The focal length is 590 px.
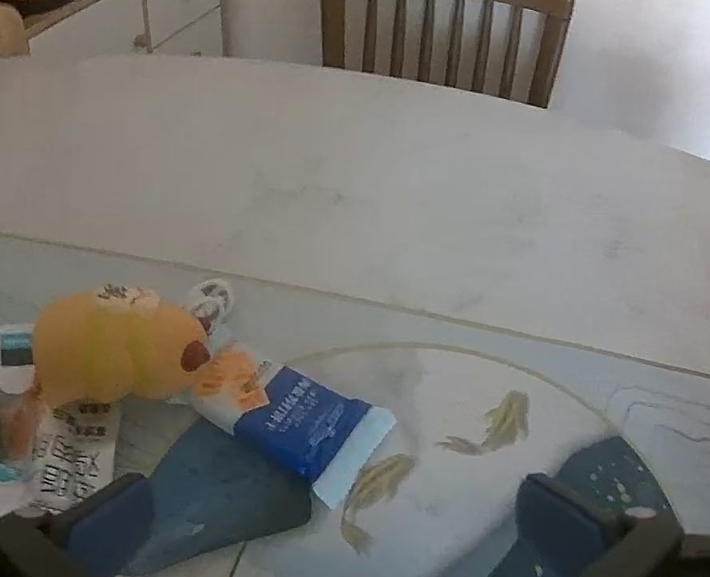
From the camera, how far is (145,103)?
0.49m

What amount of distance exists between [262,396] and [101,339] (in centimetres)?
7.2

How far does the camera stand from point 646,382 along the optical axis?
0.29m

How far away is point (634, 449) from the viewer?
0.838ft

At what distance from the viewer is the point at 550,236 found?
1.221 ft

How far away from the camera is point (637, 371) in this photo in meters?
0.29

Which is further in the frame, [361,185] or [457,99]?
[457,99]

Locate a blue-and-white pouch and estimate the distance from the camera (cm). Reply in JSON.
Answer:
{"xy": [304, 423], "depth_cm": 24.3}

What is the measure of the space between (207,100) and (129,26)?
1.545 feet

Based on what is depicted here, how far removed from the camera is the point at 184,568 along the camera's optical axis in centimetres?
20.4

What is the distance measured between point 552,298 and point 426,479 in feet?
0.46

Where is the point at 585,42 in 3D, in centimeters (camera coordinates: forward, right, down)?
(101.1, 43.7, -47.4)

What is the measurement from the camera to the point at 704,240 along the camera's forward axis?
38.7cm

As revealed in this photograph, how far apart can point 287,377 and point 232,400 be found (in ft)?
0.09

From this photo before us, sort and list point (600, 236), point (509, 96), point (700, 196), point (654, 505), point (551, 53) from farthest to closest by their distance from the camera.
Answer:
1. point (509, 96)
2. point (551, 53)
3. point (700, 196)
4. point (600, 236)
5. point (654, 505)

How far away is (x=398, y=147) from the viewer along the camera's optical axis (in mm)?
439

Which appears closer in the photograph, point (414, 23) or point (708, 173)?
point (708, 173)

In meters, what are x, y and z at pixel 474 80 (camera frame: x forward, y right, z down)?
(1.076, 0.227, -0.398)
